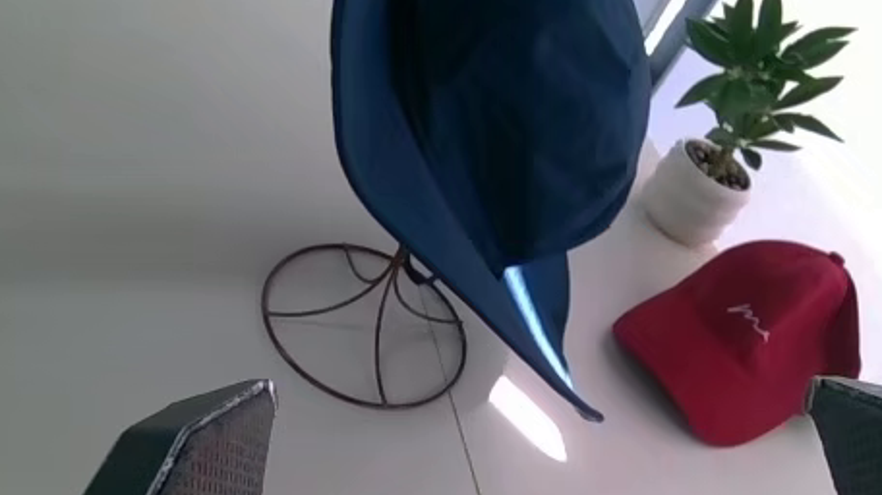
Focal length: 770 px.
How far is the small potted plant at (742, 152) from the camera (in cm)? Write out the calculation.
True size ≈ 22.9 cm
Endpoints: (719, 234), (783, 15)
Size in pixels = √((783 - 719)² + (234 - 15)²) = 228 px
Depth = focal length · true size / size in pixels = 770 · 22.9 / 228 = 77.3 cm
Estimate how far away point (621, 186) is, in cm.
39.5
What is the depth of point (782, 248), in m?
0.74
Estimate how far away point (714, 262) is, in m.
0.75
